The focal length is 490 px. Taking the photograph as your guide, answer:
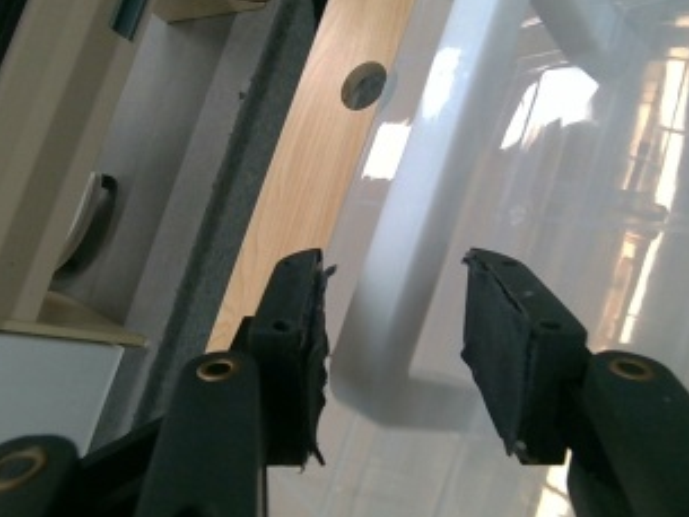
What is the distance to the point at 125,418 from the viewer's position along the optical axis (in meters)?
1.452

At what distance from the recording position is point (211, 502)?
5.1cm

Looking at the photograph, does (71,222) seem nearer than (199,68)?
Yes

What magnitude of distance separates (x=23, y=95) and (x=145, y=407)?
87.8cm

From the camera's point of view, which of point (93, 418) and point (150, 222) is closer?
point (93, 418)

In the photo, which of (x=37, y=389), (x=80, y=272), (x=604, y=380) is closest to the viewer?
(x=604, y=380)

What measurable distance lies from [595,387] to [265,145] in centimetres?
142.3

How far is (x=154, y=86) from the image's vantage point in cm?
183.6

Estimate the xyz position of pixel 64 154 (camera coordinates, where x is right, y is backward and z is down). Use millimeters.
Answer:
(-706, -1232, -262)

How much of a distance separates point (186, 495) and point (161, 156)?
1.792m

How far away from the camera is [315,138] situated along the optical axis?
0.477 m

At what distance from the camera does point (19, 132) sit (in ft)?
3.762

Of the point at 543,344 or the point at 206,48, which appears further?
the point at 206,48

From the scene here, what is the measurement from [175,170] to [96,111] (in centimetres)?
37.8

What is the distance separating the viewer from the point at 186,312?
4.685 feet

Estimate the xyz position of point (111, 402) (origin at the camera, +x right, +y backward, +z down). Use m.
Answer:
(-0.680, -1.425, 0.422)

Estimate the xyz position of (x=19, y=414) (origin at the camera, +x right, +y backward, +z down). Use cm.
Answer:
(-82.9, -124.0, 39.7)

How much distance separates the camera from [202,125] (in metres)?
1.615

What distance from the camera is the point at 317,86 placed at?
492 mm

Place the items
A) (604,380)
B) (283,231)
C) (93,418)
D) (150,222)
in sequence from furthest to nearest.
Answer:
(150,222) → (93,418) → (283,231) → (604,380)

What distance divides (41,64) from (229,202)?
0.560m

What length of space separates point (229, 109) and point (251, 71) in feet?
0.456

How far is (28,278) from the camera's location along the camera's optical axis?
48.20 inches
